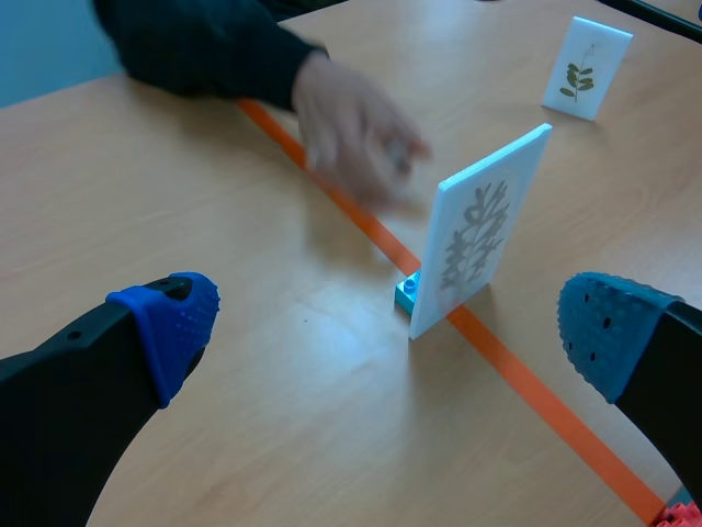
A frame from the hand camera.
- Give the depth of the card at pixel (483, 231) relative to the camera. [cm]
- 27.9 cm
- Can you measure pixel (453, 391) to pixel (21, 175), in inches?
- 17.8 in
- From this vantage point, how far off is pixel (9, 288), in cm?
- 34.8 cm
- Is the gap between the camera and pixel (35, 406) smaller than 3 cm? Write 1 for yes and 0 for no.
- 0
